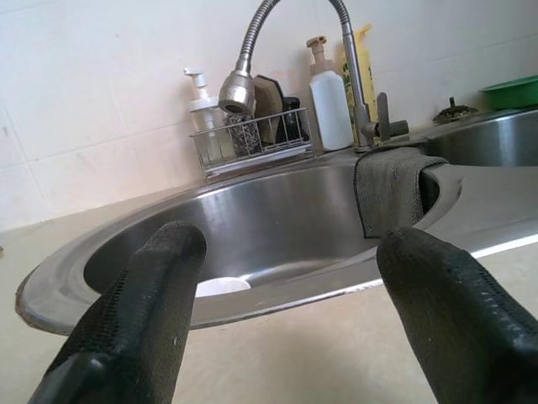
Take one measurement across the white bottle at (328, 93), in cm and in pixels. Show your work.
Real size ~ 18.6 cm
Edge pixels: (316, 37), (340, 148)
Size in the image = sqrt((340 - 316)**2 + (148 - 37)**2) = 114 px
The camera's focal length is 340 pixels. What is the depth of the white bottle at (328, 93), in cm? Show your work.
Depth = focal length * real size / size in the image = 340 * 18.6 / 114 = 55.5 cm
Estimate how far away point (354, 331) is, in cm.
12.5
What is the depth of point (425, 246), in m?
0.08
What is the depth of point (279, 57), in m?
0.60
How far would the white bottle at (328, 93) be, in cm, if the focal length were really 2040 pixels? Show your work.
Depth = focal length * real size / size in the image = 2040 * 18.6 / 114 = 332.8 cm
